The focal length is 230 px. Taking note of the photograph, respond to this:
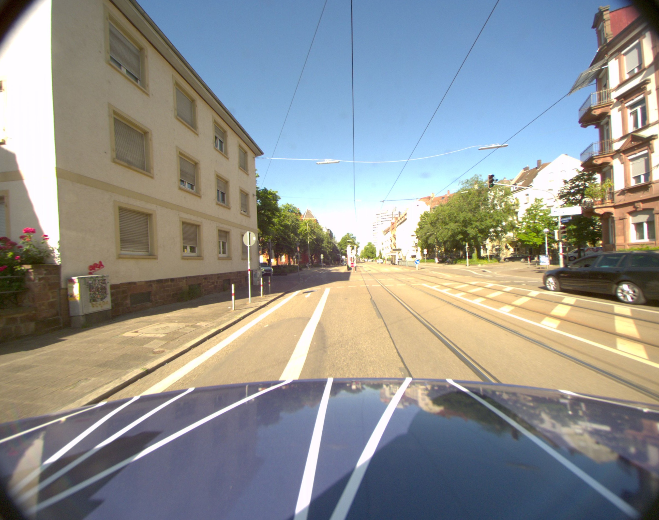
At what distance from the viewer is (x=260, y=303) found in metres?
10.0

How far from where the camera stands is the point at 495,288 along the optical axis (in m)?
11.9

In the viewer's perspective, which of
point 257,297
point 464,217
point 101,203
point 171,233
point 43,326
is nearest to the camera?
point 43,326

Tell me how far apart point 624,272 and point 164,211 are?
600 inches

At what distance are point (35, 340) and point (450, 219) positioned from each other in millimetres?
37879

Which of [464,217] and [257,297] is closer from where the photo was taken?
[257,297]

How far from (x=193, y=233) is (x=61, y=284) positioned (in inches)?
213

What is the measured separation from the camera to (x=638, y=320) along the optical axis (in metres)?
5.57

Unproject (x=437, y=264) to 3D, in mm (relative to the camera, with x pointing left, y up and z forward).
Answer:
(-22265, -448, 48210)

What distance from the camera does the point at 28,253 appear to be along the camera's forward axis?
562 centimetres

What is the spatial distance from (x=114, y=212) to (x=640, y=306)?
1500cm

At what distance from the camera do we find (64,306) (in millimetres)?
5805

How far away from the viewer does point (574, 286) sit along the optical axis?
25.9ft

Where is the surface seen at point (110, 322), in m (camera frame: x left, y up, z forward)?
(6.49, -1.75, 6.83)

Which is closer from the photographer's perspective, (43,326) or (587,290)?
(43,326)

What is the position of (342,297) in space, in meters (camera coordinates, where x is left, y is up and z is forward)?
(-0.56, -1.71, 11.29)

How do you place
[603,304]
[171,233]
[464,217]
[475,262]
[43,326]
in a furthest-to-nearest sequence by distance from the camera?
[475,262] > [464,217] > [171,233] > [603,304] > [43,326]

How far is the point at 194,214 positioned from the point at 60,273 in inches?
219

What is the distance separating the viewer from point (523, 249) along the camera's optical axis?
45.9 metres

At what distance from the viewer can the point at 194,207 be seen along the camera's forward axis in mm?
10724

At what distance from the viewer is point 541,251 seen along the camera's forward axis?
4792cm

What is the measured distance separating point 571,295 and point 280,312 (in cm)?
1027

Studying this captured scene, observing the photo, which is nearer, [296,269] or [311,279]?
[311,279]
